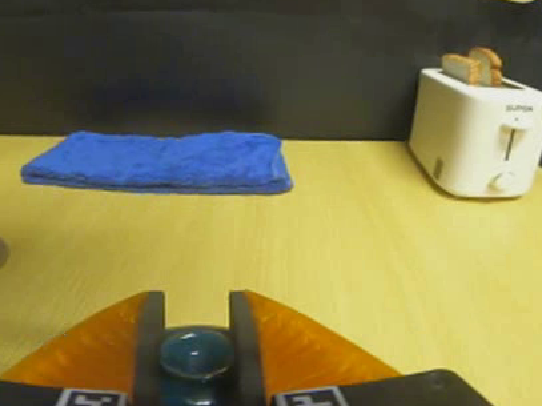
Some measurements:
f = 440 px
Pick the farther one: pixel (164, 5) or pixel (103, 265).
pixel (164, 5)
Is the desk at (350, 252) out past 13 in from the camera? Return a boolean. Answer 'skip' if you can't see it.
true
